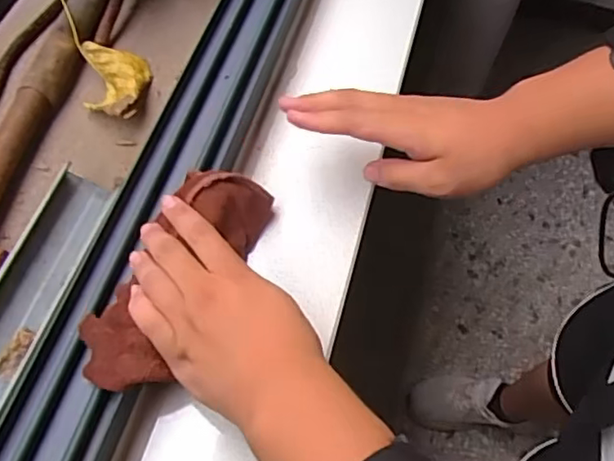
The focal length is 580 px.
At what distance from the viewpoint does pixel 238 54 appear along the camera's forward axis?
1.763 feet

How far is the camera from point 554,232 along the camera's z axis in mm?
1450

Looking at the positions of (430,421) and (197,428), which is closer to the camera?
(197,428)

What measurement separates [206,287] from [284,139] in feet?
0.598

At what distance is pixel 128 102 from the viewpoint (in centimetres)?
50.5

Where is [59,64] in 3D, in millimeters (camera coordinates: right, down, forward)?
(-222, -149, 520)

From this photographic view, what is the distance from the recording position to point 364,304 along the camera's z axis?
1.351 metres

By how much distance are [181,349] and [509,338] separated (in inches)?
44.92

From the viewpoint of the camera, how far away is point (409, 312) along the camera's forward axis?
1.355 m

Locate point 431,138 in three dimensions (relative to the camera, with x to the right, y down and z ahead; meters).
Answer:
(0.083, -0.061, 0.389)

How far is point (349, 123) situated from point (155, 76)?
0.239m

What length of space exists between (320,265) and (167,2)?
0.344m

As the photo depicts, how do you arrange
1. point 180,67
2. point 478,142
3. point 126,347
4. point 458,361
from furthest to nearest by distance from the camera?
point 458,361 → point 180,67 → point 478,142 → point 126,347

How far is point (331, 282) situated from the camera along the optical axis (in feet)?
1.421

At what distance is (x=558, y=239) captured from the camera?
1.446 meters

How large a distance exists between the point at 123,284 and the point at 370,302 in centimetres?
99.8

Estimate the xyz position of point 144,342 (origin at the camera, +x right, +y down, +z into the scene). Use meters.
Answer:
(-0.098, 0.067, 0.355)

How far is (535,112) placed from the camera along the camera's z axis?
386 millimetres

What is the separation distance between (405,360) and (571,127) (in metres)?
0.985

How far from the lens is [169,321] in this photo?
354mm

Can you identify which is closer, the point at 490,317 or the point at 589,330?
the point at 589,330

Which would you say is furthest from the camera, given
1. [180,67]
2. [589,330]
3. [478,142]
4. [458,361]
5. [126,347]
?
[458,361]

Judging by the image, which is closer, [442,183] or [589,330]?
[442,183]
